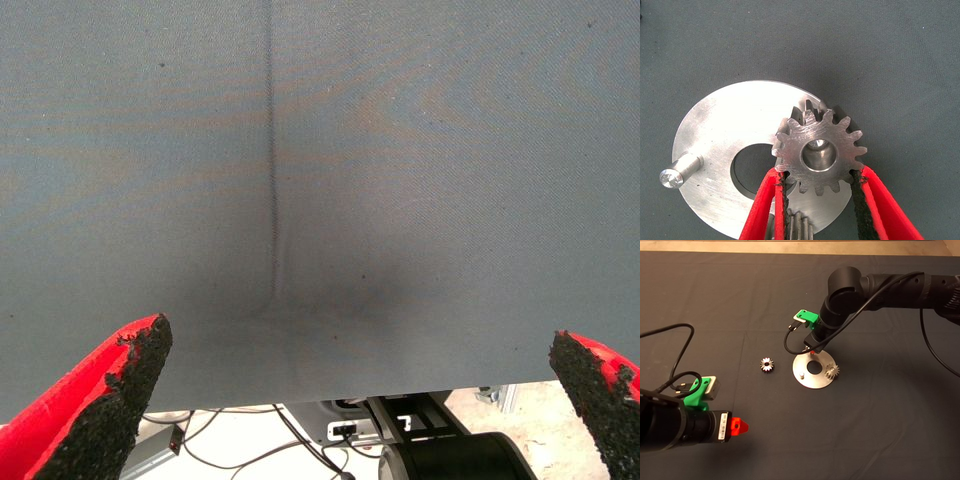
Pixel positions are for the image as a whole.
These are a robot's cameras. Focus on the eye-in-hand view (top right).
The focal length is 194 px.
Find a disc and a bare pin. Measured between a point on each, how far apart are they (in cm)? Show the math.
Disc: at (715, 130), depth ≈ 13.3 cm
Bare pin: at (680, 169), depth ≈ 11.9 cm
Difference in the image plane ≈ 2.9 cm
Depth difference = 13.3 − 11.9 = 1.4 cm
Distance = √(difference in the image plane² + depth difference²) = √(2.9² + 1.4²) = 3.2 cm
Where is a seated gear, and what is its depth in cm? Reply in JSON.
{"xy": [797, 228], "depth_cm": 13.8}
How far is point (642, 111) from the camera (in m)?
0.137
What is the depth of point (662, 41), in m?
0.124
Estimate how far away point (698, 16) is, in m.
0.120
